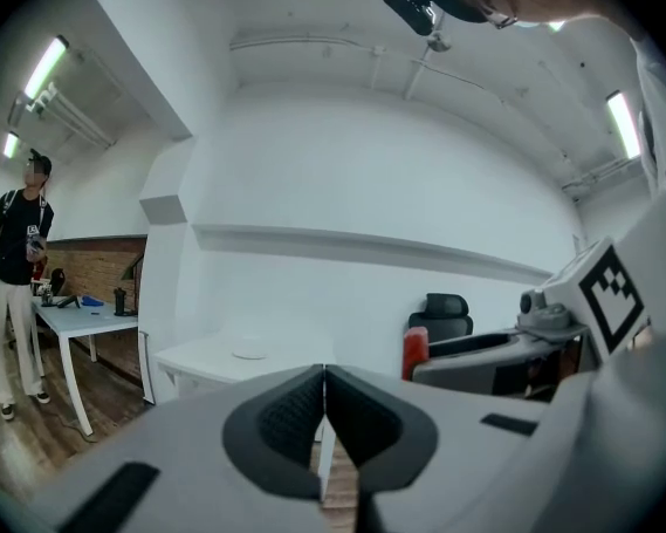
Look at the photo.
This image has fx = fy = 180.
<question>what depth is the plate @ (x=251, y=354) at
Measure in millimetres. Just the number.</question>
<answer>744</answer>
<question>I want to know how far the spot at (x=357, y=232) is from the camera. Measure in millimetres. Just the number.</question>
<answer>1067</answer>
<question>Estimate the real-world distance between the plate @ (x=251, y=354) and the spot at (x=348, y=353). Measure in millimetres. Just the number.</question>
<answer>636</answer>
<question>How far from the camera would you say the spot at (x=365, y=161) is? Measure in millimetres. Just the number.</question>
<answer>1159</answer>
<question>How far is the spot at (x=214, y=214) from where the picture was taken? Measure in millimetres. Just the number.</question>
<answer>1021</answer>
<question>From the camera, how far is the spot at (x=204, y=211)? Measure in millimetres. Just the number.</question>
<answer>1019</answer>
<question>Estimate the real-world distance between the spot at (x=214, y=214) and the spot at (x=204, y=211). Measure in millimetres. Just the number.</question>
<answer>98</answer>
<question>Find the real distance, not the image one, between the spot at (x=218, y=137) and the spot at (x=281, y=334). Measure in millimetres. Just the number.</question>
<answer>1633</answer>
